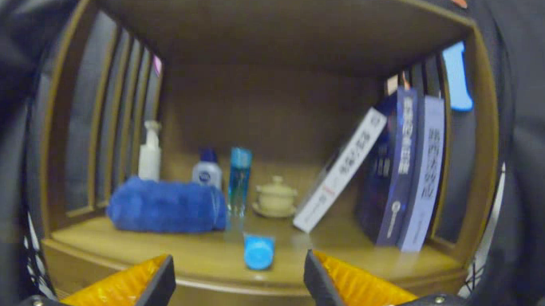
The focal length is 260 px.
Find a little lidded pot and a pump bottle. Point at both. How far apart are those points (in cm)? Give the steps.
Little lidded pot: at (275, 196), depth ≈ 45.8 cm
Pump bottle: at (150, 152), depth ≈ 48.5 cm
Offset across the image ≈ 25.4 cm
Depth offset = 48.5 - 45.8 = 2.7 cm
Distance = sqrt(offset across the image^2 + depth offset^2) = sqrt(25.4^2 + 2.7^2) = 25.5 cm
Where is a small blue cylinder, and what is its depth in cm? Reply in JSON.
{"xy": [258, 252], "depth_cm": 25.3}
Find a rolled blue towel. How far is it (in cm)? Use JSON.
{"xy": [167, 205], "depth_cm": 33.9}
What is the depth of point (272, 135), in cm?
56.4
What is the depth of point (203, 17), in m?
0.352
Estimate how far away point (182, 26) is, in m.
0.387
